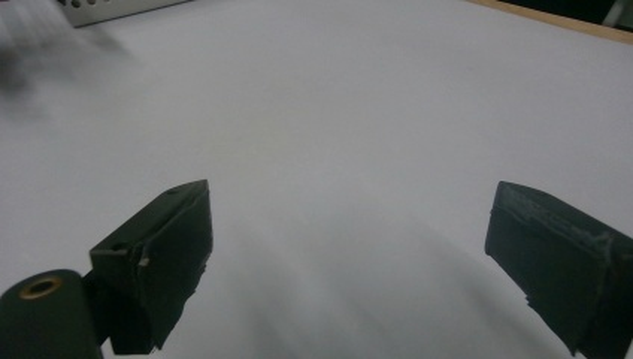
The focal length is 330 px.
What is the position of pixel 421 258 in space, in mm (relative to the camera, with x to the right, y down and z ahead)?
(50, 37, 154)

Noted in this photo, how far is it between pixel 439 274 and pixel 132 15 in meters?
0.418

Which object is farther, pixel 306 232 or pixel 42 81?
pixel 42 81

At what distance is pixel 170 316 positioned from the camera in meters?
0.070

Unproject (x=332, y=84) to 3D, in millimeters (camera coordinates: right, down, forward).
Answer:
(13, -76, 262)

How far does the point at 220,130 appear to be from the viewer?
0.731 ft

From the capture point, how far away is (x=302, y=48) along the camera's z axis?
0.306 metres

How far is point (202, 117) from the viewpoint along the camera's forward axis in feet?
0.767

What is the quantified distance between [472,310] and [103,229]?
182 millimetres

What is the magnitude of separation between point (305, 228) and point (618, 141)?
0.691 ft

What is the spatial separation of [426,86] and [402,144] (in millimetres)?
78

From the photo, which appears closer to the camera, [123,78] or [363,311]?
[363,311]

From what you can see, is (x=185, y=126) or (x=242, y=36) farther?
(x=242, y=36)

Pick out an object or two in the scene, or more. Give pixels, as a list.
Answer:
- basket (112, 8)

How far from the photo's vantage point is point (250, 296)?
14.2 centimetres

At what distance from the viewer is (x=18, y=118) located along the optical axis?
0.776ft

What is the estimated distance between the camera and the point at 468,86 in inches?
10.15

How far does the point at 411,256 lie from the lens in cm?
15.4
